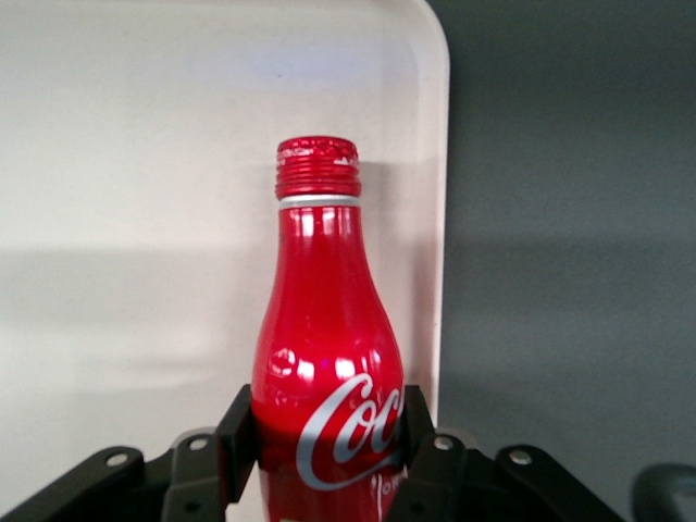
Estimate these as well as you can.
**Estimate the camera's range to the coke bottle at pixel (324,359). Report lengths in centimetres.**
12.4 centimetres

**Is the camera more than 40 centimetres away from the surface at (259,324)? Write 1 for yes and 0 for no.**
0

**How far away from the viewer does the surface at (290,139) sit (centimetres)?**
13.1 centimetres

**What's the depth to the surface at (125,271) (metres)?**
0.169 metres

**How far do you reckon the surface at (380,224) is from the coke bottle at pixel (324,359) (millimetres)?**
67 millimetres

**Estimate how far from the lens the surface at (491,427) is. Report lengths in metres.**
0.184 metres

